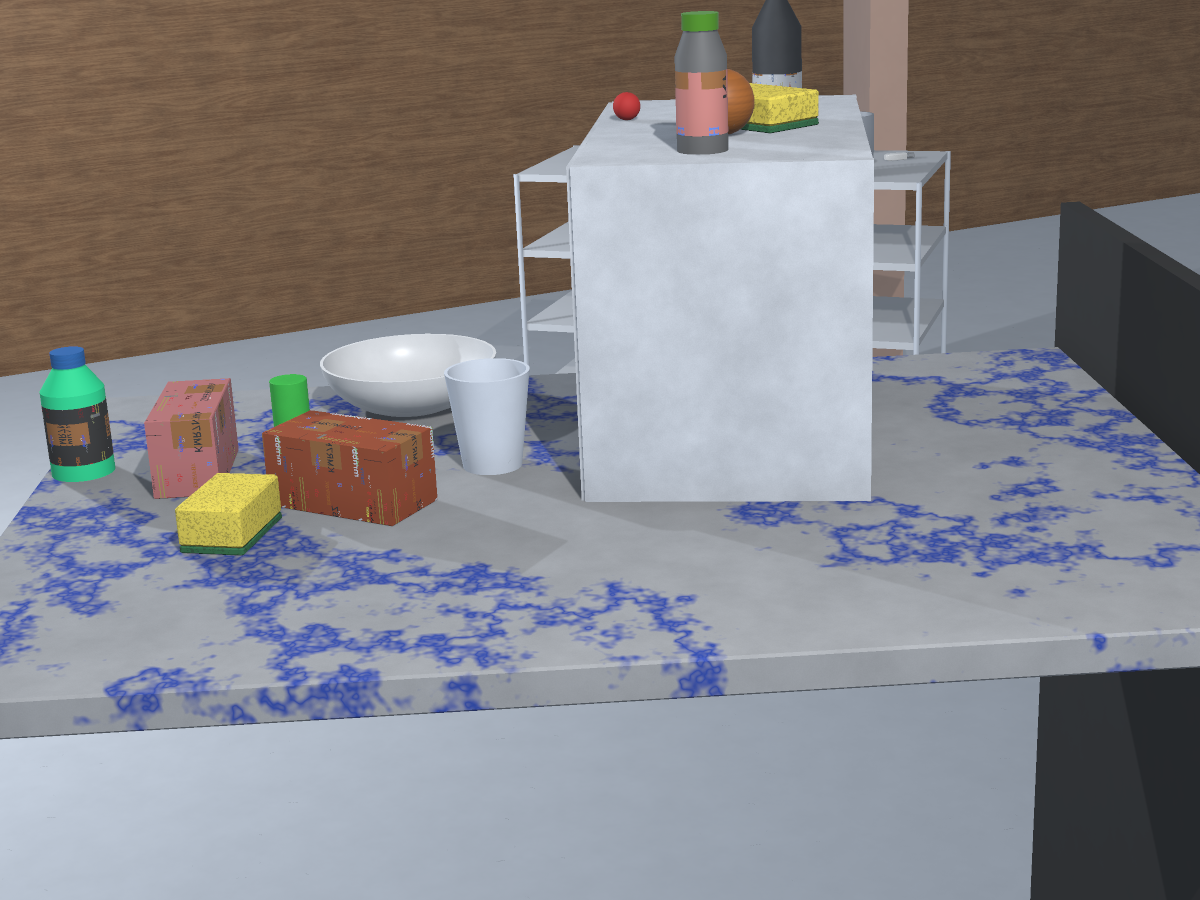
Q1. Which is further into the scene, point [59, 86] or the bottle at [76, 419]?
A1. point [59, 86]

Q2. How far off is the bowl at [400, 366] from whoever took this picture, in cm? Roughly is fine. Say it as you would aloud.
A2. one hundred eighty-five centimetres

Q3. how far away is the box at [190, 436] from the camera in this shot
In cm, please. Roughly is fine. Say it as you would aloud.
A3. one hundred fifty-four centimetres

